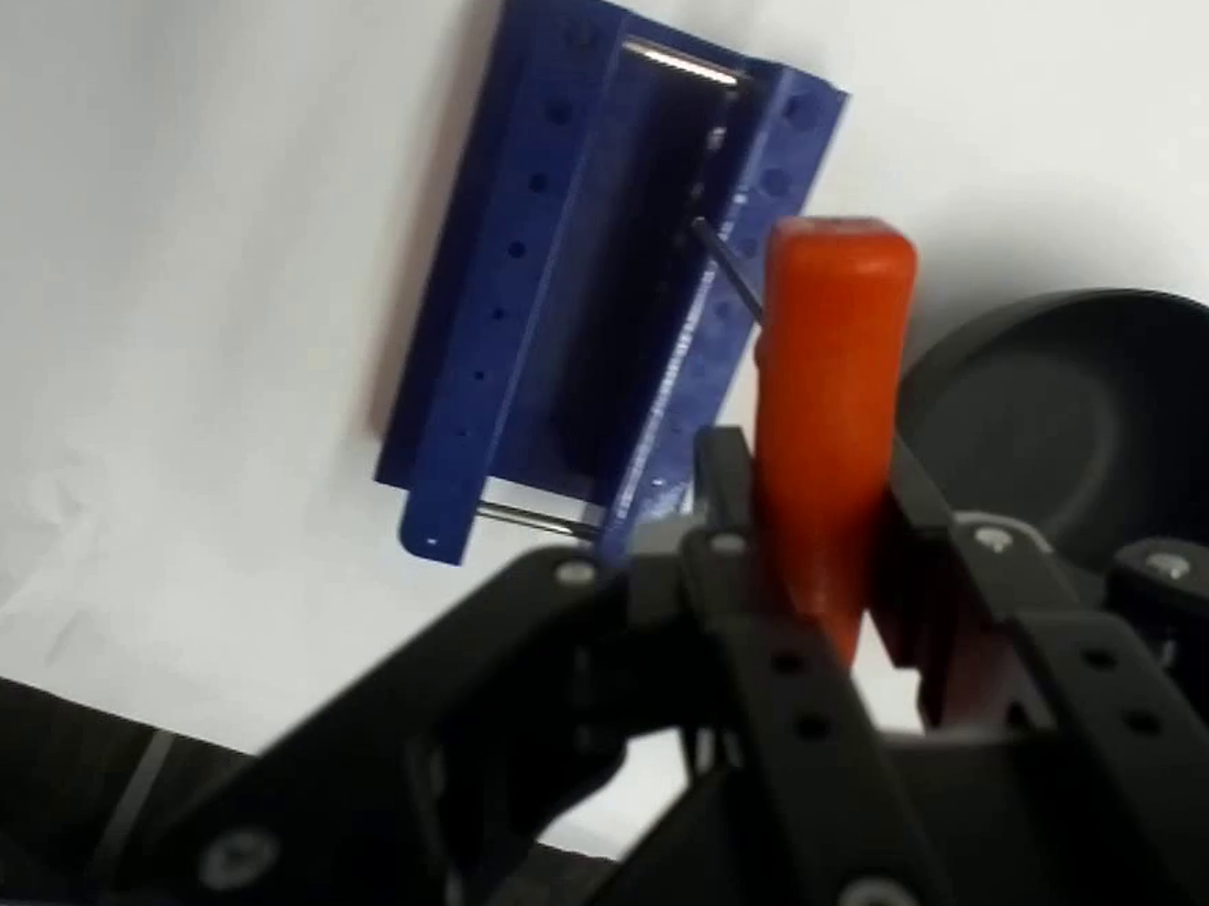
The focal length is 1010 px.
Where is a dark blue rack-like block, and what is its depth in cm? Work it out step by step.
Position in the image: (586, 326)
Edge pixels: (519, 481), (680, 32)
Apparent size = sqrt((680 - 519)^2 + (481 - 32)^2) = 477 px
Actual size ≈ 16.8 cm
Distance from the camera = focal length * actual size / apparent size = 1010 * 16.8 / 477 = 35.6 cm
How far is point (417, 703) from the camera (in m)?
0.096
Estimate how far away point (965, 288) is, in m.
0.395
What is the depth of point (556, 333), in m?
0.365
